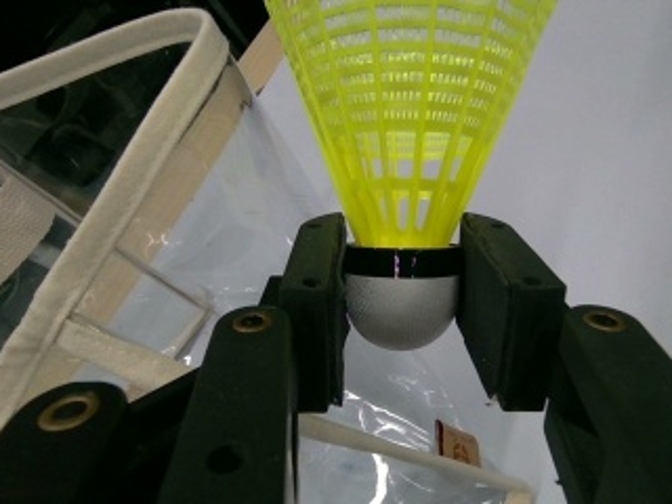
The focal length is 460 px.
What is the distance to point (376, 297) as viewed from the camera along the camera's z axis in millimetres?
98

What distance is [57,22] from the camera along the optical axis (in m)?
1.307

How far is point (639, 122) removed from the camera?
11.29 inches

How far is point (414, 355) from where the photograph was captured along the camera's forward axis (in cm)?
26.6

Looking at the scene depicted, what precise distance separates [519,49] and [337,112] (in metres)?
0.037

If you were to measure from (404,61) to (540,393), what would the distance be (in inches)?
2.59

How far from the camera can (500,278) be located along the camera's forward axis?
0.258 feet

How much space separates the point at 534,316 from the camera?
0.075 m

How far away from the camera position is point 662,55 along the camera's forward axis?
30.7 centimetres

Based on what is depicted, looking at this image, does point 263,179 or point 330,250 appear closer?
point 330,250

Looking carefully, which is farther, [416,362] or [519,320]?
[416,362]

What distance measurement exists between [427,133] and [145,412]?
6.8 cm

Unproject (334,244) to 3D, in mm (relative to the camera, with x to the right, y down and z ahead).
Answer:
(0, -2, 96)

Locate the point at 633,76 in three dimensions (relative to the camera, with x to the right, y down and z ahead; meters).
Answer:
(0.212, -0.125, 0.307)

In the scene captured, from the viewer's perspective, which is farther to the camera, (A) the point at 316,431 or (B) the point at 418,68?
(A) the point at 316,431

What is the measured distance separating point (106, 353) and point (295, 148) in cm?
29.7

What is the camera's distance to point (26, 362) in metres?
0.137
